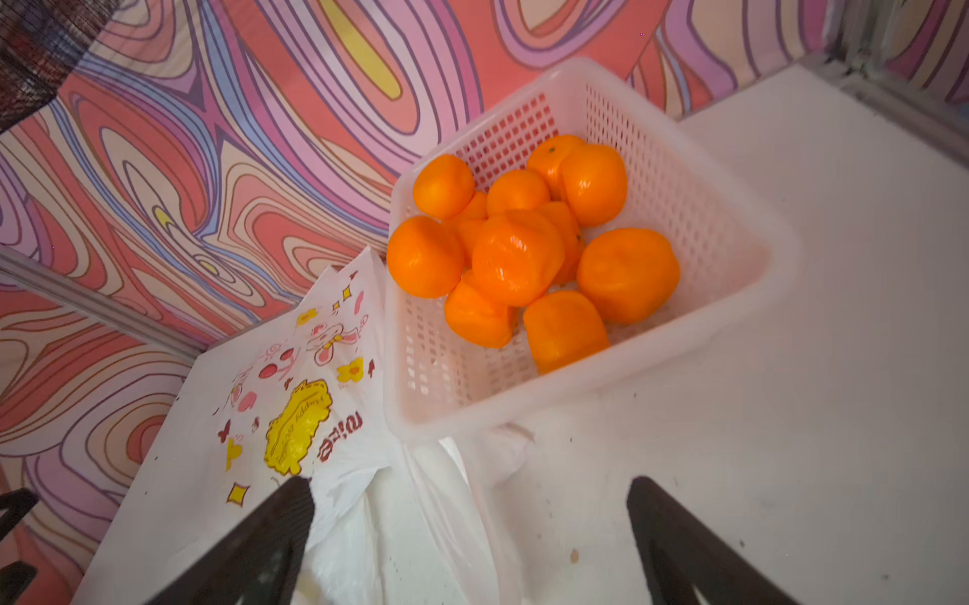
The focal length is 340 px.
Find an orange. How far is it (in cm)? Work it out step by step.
Pixel: (520, 252)
Edges: (480, 229), (551, 283)
Size in pixels = √((551 - 480)² + (283 - 229)²) = 89 px
Actual size ≈ 7.2 cm
Distance = focal length · actual size / size in pixels = 340 · 7.2 / 89 = 27.5 cm
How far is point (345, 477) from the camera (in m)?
0.34
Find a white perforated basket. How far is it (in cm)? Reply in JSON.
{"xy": [446, 378], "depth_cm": 30.3}
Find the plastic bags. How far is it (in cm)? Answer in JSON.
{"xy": [294, 398], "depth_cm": 40.6}
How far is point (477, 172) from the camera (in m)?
0.48
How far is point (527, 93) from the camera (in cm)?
41.2
